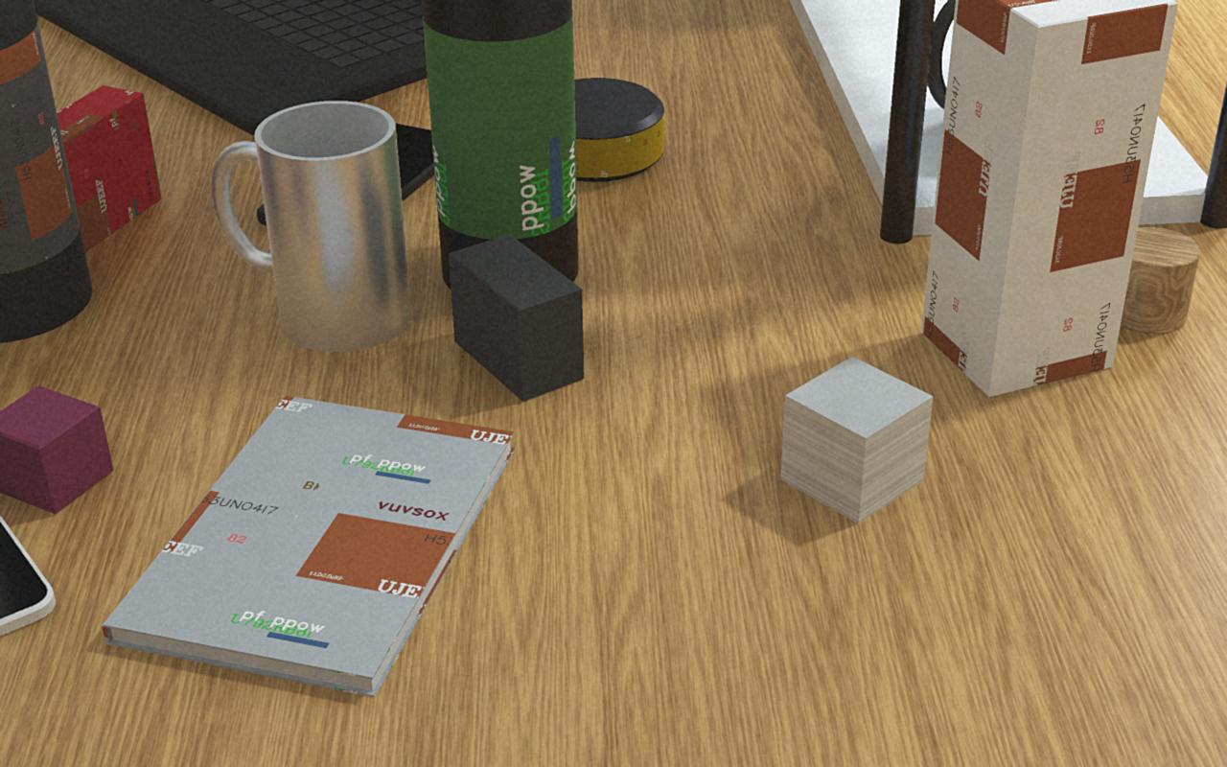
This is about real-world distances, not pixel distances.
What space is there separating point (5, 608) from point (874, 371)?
15.31 inches

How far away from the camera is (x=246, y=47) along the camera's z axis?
3.915 ft

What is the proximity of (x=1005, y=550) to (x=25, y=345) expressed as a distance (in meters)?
0.507

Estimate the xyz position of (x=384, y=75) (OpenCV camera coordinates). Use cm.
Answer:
(-15.4, -20.7, 115.0)

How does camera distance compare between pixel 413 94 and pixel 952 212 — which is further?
pixel 413 94

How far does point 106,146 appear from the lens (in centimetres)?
96.9

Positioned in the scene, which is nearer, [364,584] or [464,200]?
[364,584]

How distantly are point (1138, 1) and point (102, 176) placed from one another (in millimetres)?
567

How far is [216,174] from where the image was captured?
884mm

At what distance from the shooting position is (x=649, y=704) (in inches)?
26.20

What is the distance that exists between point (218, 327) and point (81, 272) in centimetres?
8.2

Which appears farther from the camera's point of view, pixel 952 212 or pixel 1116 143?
pixel 952 212

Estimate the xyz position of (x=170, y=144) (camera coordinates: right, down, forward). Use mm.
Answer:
(-283, -153, 1091)

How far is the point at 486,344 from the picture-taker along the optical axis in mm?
855

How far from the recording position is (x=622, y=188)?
103.4 cm

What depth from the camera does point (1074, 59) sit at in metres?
0.751

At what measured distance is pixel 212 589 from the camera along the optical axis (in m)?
0.709
